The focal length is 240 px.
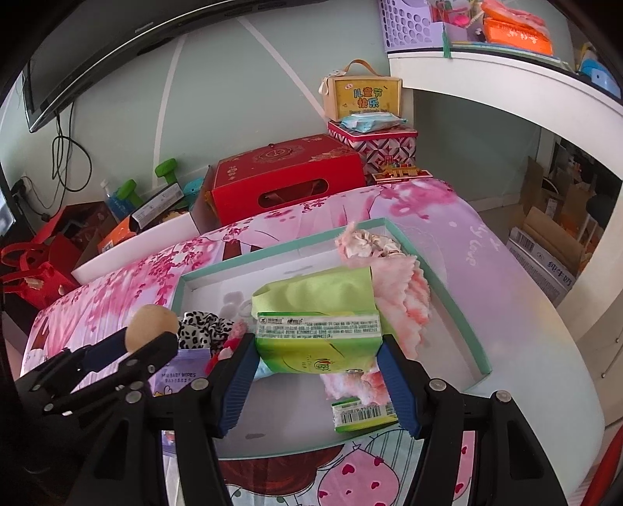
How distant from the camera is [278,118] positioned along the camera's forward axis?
59.0 centimetres

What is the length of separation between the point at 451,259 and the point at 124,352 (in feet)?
1.194

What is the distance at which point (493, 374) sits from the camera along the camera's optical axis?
0.167 meters

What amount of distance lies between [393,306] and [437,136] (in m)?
0.894

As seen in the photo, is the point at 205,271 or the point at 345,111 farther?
the point at 345,111

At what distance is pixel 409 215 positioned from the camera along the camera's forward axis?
0.343 meters

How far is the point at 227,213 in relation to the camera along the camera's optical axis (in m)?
0.470

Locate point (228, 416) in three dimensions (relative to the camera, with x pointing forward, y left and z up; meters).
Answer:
(0.069, 0.030, -0.049)

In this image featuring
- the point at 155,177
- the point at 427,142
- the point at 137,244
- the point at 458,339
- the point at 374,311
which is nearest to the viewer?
the point at 374,311

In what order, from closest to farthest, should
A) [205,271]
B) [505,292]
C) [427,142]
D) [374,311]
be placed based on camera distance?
[374,311] → [505,292] → [205,271] → [427,142]

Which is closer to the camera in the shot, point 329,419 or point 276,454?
point 276,454

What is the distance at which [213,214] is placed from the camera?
0.550m

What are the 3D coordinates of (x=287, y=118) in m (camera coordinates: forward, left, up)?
(0.598, 0.084, 0.461)

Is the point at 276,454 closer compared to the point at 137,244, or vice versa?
the point at 276,454

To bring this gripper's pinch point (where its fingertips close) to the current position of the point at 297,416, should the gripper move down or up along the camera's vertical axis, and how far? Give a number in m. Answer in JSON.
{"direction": "down", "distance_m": 0.085}

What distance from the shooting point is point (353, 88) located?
1.590ft

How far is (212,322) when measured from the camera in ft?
0.716

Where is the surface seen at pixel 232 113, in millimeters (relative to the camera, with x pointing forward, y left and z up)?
(541, 239, 463)

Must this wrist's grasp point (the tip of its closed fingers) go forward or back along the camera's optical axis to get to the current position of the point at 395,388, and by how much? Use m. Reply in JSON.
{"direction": "back", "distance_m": 0.044}

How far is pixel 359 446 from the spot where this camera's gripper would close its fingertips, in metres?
0.110

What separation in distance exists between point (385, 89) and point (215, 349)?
711 millimetres

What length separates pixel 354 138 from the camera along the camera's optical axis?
503mm

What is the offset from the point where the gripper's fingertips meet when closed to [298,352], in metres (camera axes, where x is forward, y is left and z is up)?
(-0.014, 0.010, -0.002)

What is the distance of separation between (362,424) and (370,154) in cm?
58.0

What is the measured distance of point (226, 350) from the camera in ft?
0.604

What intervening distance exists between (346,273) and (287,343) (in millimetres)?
81

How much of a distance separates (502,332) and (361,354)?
193 millimetres
